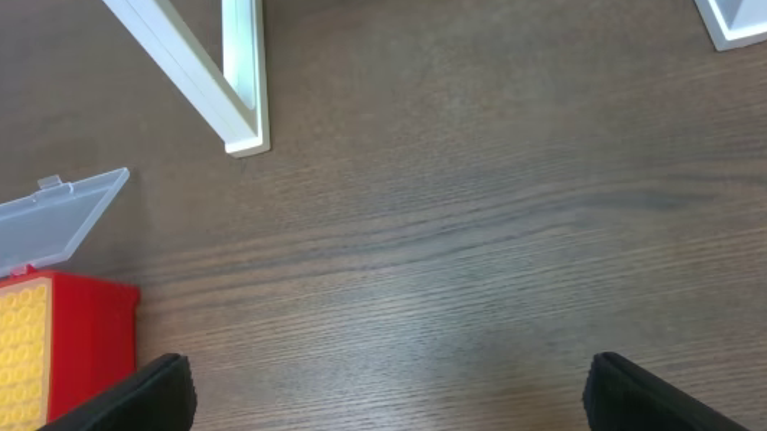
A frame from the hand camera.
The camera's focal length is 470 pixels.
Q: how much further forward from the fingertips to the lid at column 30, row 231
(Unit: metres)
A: 0.198 m.
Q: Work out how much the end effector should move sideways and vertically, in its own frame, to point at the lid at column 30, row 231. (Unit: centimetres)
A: Move 24.7 cm to the left and 8.7 cm down.
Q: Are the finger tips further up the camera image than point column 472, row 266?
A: No.
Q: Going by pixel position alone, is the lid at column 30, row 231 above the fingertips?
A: Yes.
